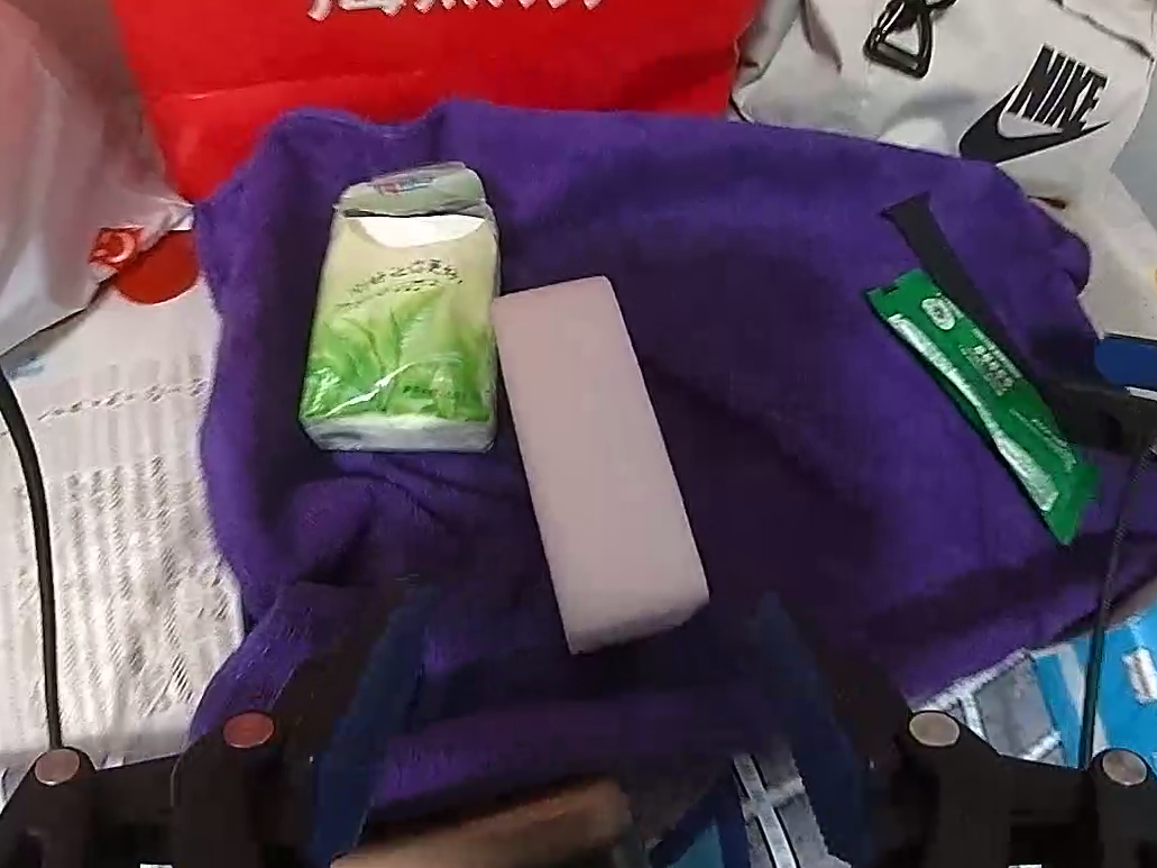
| the white foam block depth value | 13.9 centimetres. |
| the white foam block span | 8.1 centimetres. |
| width across the white foam block | 3.0 centimetres. |
